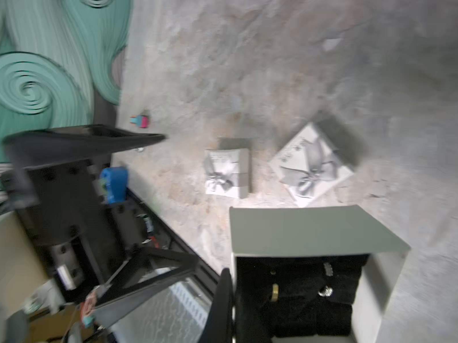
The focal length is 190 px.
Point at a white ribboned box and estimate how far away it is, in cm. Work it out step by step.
Location: (228, 165)
Edge pixels: (226, 150), (228, 196)
Size in pixels = √((228 − 226)² + (196 − 150)²) = 46 px
Real size ≈ 6.9 cm
Depth = focal length × real size / size in pixels = 190 × 6.9 / 46 = 28.5 cm
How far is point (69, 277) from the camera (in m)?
0.139
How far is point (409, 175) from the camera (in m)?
0.211
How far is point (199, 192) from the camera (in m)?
0.400
